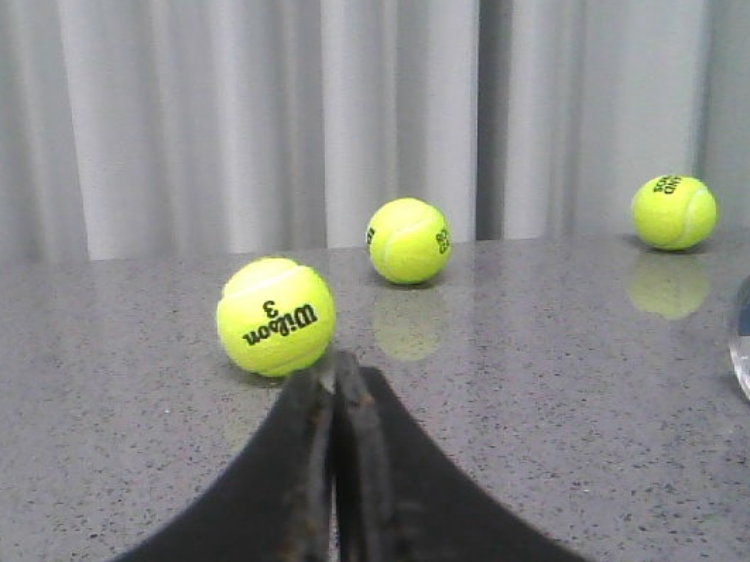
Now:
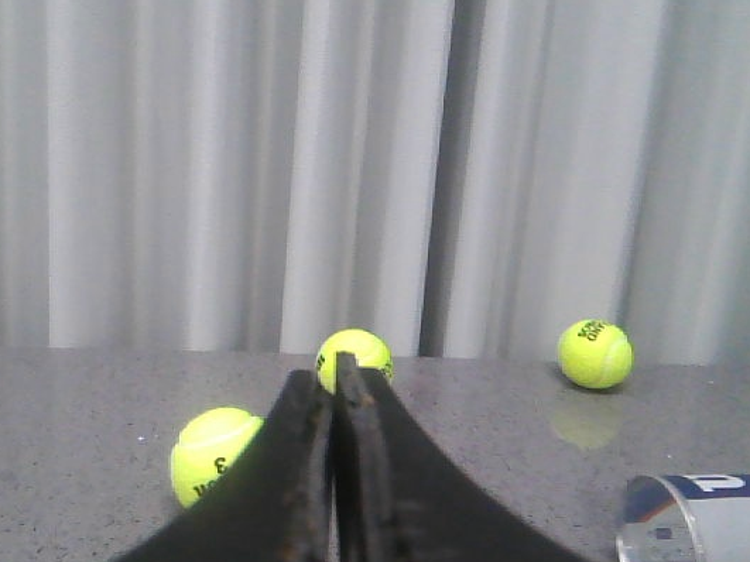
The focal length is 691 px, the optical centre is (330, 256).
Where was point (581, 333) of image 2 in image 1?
[656, 189]
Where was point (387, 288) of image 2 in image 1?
[437, 169]
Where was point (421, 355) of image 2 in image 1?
[479, 237]
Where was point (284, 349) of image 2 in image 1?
[332, 243]
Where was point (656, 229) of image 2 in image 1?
[731, 76]
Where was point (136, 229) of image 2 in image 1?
[165, 129]
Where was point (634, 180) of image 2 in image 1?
[704, 17]
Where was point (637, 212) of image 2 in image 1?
[709, 56]
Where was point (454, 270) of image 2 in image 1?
[508, 143]
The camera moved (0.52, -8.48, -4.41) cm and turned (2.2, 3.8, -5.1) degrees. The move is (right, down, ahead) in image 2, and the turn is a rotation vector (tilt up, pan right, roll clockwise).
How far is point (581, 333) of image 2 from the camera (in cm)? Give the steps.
Match in image 1: (656, 189)
Lens distortion: small
With the camera's turn undone = (656, 189) rotated by (-2.2, -3.8, 5.1) degrees = (604, 244)
Shift in y = 244 - 333 = -89 px
Pixels from centre = 244 - 256 = -12 px
Depth = (focal length * move down - pixels from centre * move ahead) / shift = (691 * (-8.48) - (-12) * (-4.41)) / (-89) = (-5859.68 - 52.92) / (-89) = -5912.6 / (-89) = 66.4 cm
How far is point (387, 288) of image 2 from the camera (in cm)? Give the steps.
Match in image 1: (437, 169)
Lens distortion: small
With the camera's turn undone = (437, 169) rotated by (-2.2, -3.8, 5.1) degrees = (396, 204)
Shift in y = 204 - 288 = -84 px
Pixels from centre = 204 - 256 = -52 px
Depth = (focal length * move down - pixels from centre * move ahead) / shift = (691 * (-8.48) - (-52) * (-4.41)) / (-84) = (-5859.68 - 229.32) / (-84) = -6089 / (-84) = 72.5 cm
